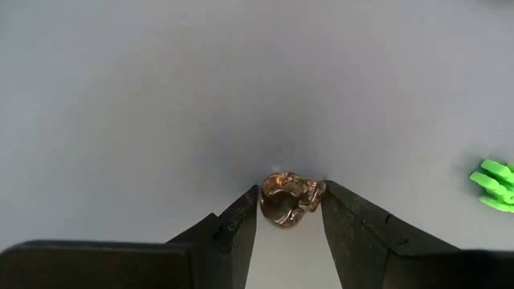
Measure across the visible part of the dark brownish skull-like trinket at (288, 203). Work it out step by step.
True size ≈ 2.3 cm
Endpoints: (282, 228), (297, 174)
Apparent size = sqrt((297 - 282)^2 + (228 - 174)^2) = 56 px
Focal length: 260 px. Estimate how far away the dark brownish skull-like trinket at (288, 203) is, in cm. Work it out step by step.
Depth = focal length * true size / apparent size = 260 * 2.3 / 56 = 10.7 cm
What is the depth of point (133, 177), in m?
0.098
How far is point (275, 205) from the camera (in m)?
0.102
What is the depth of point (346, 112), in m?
0.097
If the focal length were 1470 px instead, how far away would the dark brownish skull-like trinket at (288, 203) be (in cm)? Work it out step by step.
Depth = focal length * true size / apparent size = 1470 * 2.3 / 56 = 60.4 cm
